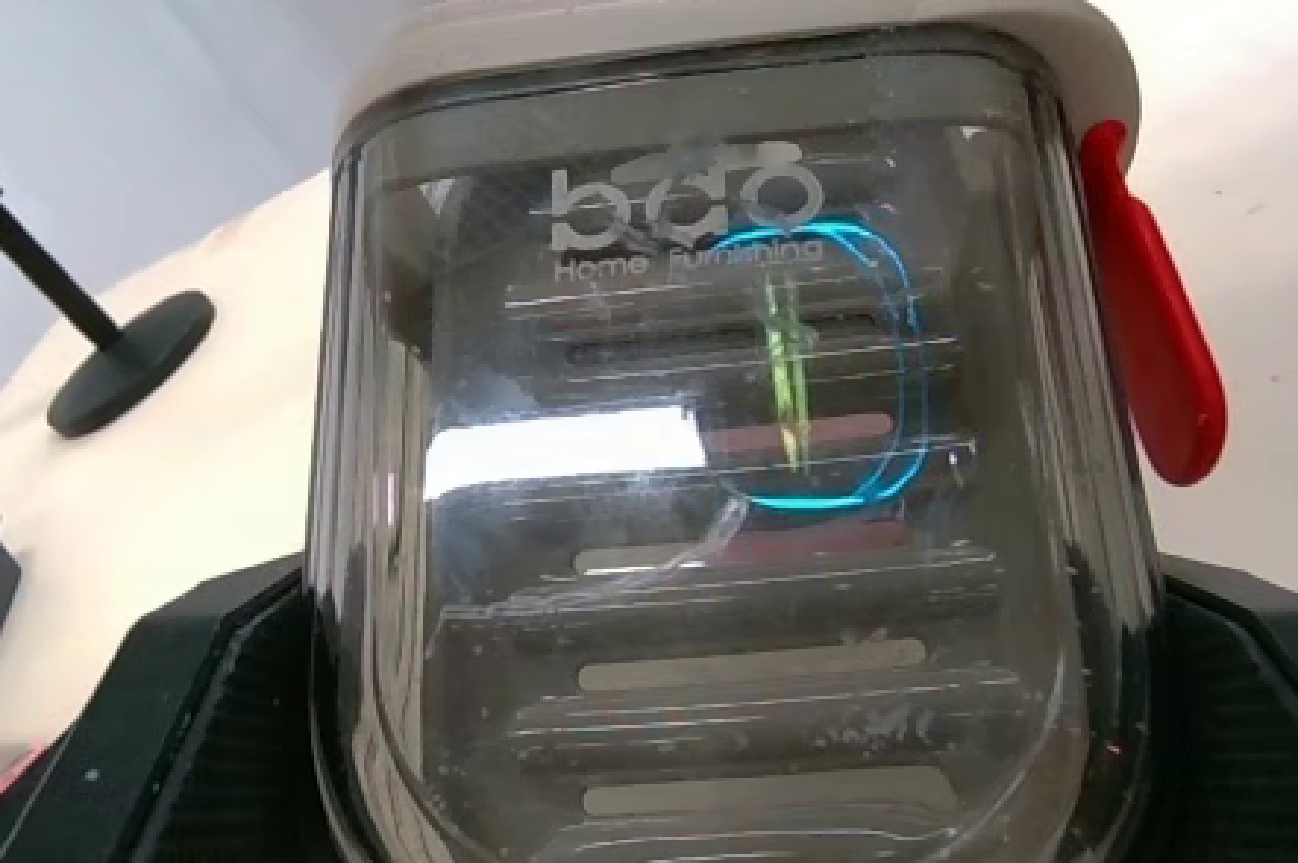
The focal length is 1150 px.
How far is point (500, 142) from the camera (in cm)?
9.8
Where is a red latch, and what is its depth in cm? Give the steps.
Location: (1170, 371)
Opposite edges: (1100, 123), (1198, 480)
Size in pixels = √((1198 − 1100)² + (480 − 123)²) = 370 px
Real size ≈ 3.2 cm
Depth = focal length × real size ÷ size in pixels = 1150 × 3.2 ÷ 370 = 9.9 cm
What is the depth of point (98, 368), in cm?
58.0
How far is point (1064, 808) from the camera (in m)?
0.077
